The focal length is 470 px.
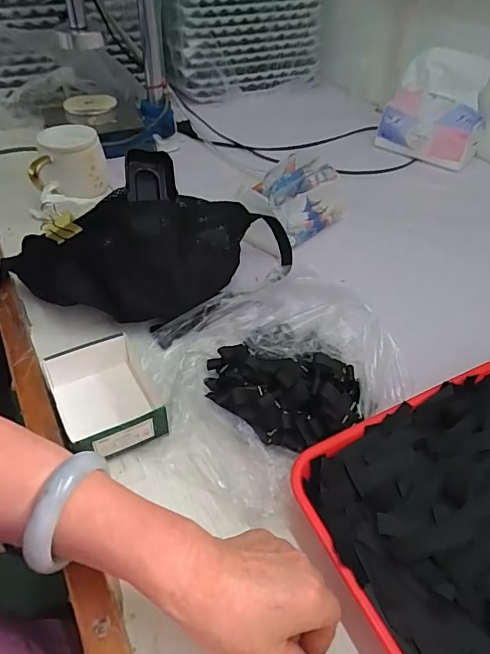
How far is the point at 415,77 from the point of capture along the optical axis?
0.768 meters

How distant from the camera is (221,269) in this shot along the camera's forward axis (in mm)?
503

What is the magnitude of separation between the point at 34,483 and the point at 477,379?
0.371 m

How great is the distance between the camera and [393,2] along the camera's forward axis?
0.859m

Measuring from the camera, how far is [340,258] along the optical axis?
0.690m

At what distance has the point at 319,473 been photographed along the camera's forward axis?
36.8 centimetres

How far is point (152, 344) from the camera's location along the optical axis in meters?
0.488

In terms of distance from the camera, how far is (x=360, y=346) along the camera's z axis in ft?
1.479

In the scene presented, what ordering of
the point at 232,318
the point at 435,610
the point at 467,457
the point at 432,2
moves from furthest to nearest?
1. the point at 432,2
2. the point at 232,318
3. the point at 467,457
4. the point at 435,610

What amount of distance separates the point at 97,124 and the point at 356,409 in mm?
642

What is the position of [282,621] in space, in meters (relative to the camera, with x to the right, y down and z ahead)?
(0.020, 0.160, 0.257)

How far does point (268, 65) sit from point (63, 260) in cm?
71.1

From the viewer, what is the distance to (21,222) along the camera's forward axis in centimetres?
65.8

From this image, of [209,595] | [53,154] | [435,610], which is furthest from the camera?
[53,154]

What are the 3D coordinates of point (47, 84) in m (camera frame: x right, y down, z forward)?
(-0.344, -0.421, 0.802)

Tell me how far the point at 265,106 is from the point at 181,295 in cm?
71.7

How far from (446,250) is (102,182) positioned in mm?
522

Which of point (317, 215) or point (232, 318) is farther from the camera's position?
point (317, 215)

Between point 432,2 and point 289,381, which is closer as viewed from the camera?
point 289,381

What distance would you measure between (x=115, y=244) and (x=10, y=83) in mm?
582

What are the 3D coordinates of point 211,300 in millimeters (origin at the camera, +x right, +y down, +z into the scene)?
(-35, -27, 486)

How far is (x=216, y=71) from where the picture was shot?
3.056 ft

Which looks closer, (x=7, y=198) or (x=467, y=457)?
(x=467, y=457)
